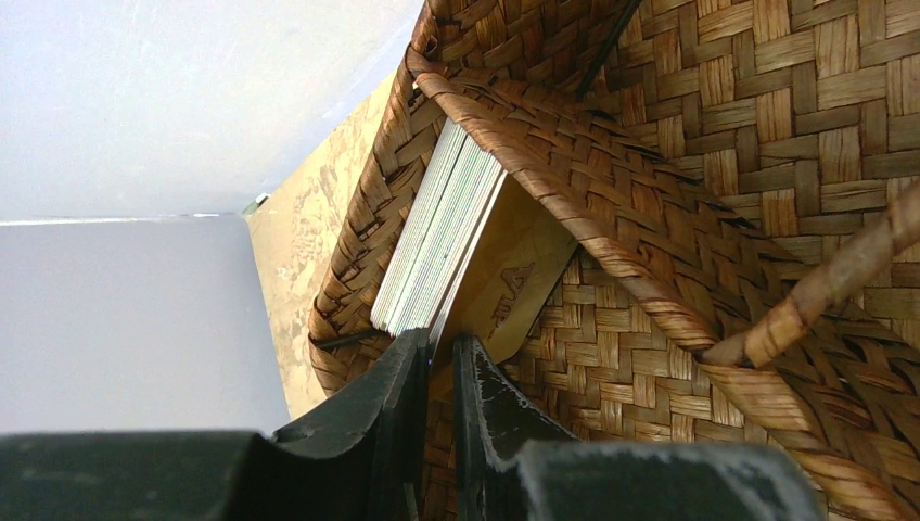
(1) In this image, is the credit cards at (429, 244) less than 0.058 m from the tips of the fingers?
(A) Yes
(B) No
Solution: (A) Yes
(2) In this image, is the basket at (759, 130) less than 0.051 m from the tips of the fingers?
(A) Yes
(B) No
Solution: (B) No
